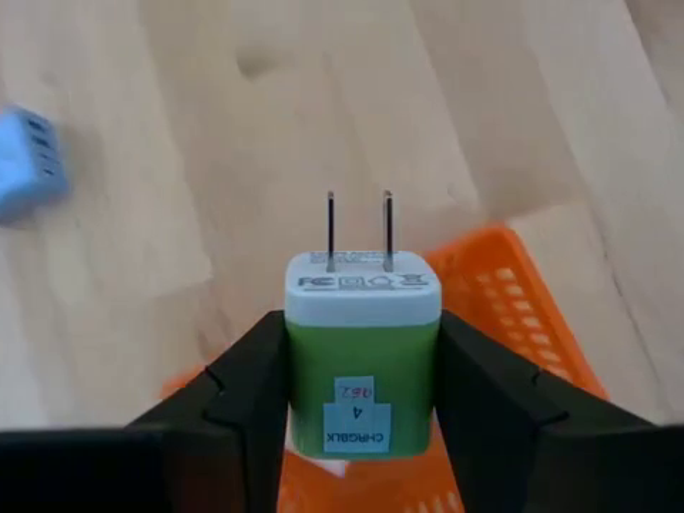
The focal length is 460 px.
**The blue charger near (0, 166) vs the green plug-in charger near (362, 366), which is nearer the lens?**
green plug-in charger

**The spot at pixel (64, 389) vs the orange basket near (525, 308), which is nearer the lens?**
orange basket near (525, 308)

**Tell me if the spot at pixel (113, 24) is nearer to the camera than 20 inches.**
yes

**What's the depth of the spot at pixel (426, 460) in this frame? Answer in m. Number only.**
0.22

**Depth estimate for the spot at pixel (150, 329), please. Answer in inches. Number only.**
10

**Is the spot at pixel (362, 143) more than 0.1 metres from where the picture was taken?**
yes

